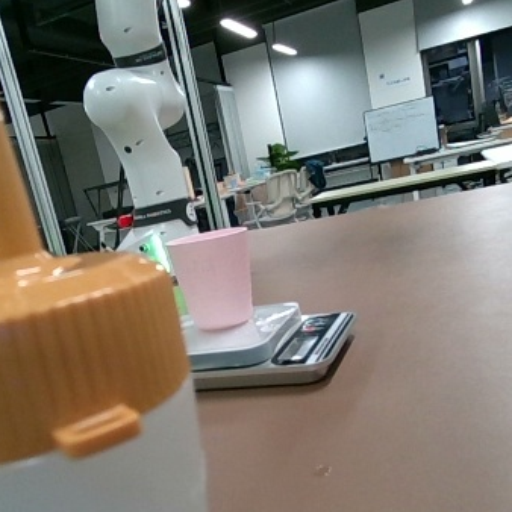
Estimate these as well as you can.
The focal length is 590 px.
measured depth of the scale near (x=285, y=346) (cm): 50.4
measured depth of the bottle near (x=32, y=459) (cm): 8.0
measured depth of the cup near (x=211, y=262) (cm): 51.1
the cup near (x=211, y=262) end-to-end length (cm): 8.6
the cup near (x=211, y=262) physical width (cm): 6.1
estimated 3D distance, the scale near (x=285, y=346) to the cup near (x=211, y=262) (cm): 9.7
